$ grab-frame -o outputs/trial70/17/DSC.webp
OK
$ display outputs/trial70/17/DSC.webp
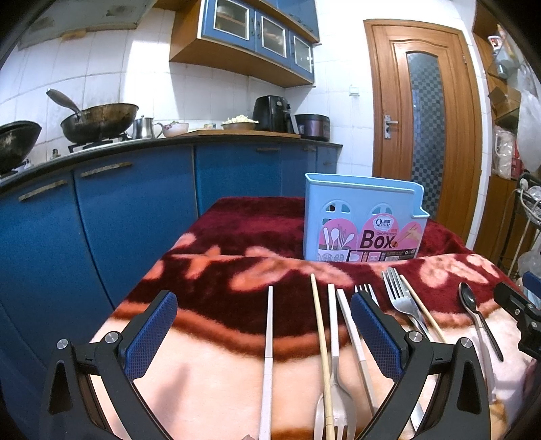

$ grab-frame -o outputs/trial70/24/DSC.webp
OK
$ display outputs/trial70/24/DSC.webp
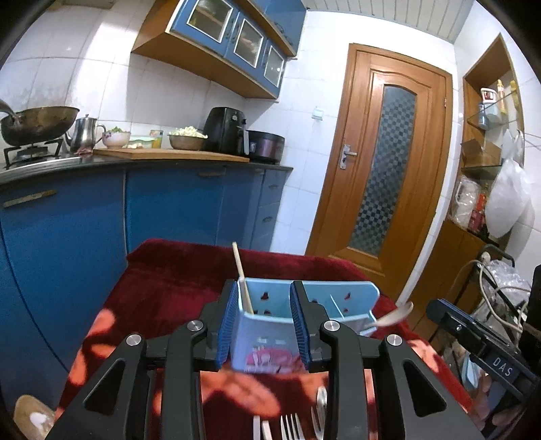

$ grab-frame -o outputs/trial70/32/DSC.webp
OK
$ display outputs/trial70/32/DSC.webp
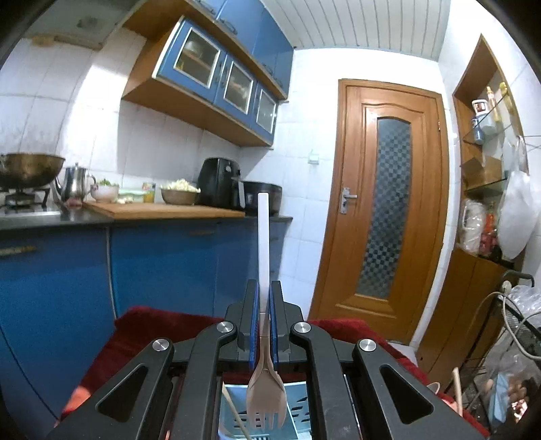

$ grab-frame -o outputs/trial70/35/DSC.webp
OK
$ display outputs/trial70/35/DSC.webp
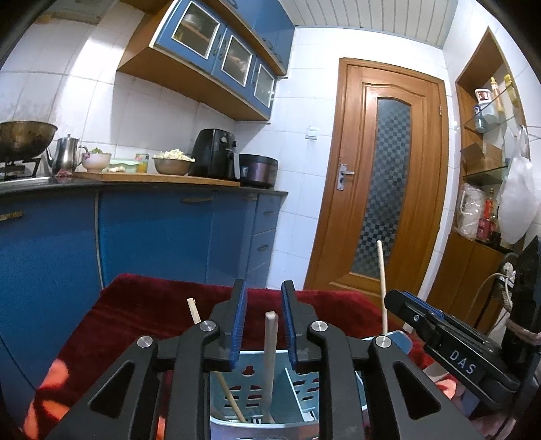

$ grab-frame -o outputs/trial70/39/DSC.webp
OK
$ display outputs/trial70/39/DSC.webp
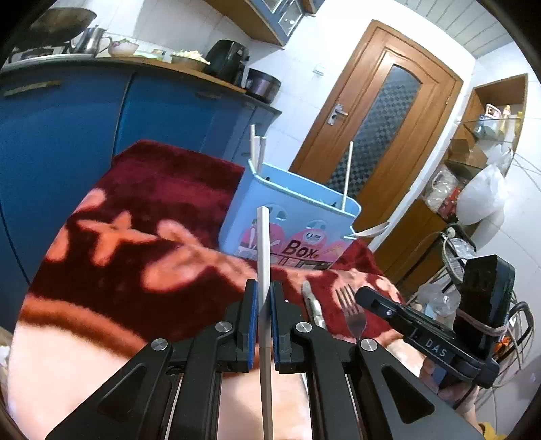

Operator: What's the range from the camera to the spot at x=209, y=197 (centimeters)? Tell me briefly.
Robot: I'd estimate 33.6 centimetres.
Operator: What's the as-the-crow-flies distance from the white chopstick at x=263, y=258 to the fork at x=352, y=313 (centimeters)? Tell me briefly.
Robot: I'd say 20.9 centimetres.
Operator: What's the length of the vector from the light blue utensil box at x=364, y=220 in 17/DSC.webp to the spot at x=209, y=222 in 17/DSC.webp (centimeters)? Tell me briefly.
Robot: 28.5 centimetres or so.
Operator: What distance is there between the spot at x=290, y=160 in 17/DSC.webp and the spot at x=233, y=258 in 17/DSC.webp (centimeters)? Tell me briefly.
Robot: Around 87.1 centimetres, point to point.
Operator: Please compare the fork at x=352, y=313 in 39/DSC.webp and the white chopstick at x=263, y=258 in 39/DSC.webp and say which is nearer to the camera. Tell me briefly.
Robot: It's the white chopstick.
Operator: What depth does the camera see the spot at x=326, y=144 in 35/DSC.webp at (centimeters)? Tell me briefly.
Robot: Its depth is about 131.9 centimetres.
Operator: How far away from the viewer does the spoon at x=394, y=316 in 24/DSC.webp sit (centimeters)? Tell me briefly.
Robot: The camera is 21.8 centimetres from the spoon at x=394, y=316 in 24/DSC.webp.
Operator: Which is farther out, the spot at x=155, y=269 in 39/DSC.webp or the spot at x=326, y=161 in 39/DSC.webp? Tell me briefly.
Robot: The spot at x=326, y=161 in 39/DSC.webp, it's more distant.
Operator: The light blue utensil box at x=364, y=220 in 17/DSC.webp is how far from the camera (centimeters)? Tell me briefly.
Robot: Looks like 24.2 centimetres.
